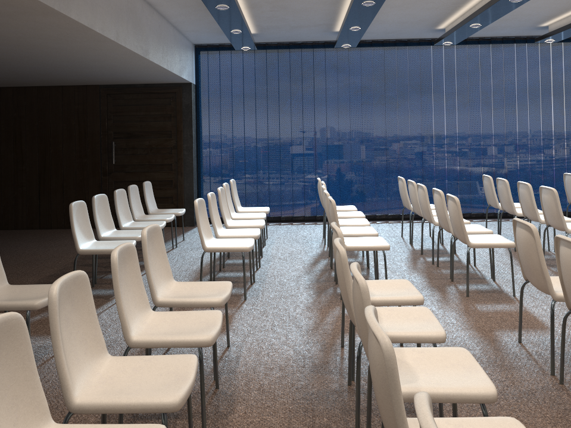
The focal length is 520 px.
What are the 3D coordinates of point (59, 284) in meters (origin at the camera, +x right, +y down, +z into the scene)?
(-0.91, 0.28, 2.17)

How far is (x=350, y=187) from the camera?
9.12 meters

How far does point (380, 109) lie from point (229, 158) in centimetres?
277

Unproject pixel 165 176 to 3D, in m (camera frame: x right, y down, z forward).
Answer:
(-2.06, -0.64, 8.93)

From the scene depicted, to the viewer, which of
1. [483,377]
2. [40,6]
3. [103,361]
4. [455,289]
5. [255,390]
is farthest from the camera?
[455,289]

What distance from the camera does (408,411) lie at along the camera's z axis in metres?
2.95

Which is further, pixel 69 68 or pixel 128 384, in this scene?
pixel 69 68

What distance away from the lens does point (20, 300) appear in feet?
11.2

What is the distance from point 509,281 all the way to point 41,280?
4.83m

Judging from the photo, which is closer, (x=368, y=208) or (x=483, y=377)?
(x=483, y=377)

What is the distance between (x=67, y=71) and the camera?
274 inches

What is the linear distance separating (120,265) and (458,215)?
10.5 ft

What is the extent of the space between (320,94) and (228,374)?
6.32 metres

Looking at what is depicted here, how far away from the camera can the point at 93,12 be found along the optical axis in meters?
4.40

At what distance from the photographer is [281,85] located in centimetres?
886

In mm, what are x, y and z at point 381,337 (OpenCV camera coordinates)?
(273, 346, 1556)

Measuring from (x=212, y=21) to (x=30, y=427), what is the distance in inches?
245

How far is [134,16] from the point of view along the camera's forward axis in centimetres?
552

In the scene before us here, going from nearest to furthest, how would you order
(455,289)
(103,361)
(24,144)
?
(103,361), (455,289), (24,144)

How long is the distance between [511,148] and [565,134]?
96 cm

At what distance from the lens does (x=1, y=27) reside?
14.0ft

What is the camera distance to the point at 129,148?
8896 mm

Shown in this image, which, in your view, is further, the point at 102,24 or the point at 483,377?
the point at 102,24
